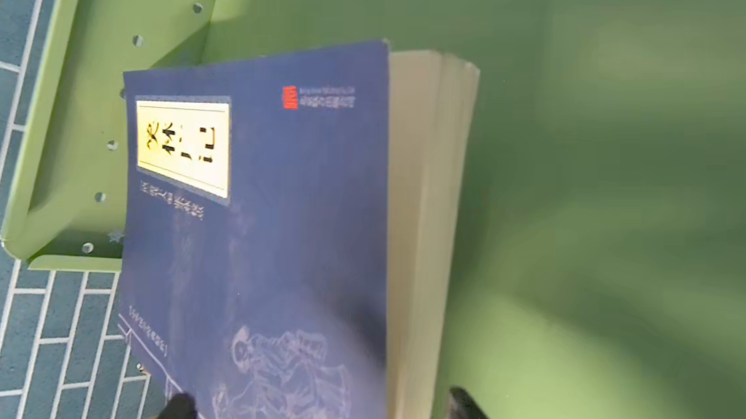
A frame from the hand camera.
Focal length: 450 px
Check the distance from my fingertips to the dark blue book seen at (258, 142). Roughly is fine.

around 7 cm

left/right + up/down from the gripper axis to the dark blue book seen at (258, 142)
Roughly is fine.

1 cm to the left / 3 cm up

